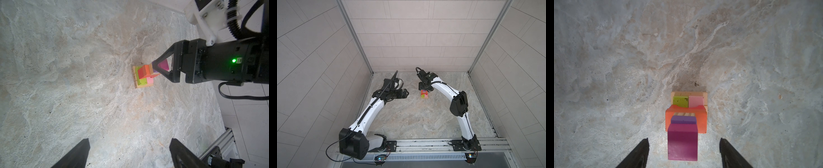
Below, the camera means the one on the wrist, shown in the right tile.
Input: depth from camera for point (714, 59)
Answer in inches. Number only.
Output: 7.8
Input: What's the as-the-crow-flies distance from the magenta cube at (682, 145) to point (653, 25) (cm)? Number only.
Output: 21.7
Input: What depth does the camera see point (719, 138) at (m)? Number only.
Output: 0.212
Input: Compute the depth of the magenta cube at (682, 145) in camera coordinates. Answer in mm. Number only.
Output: 98
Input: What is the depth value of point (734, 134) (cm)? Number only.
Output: 20.9
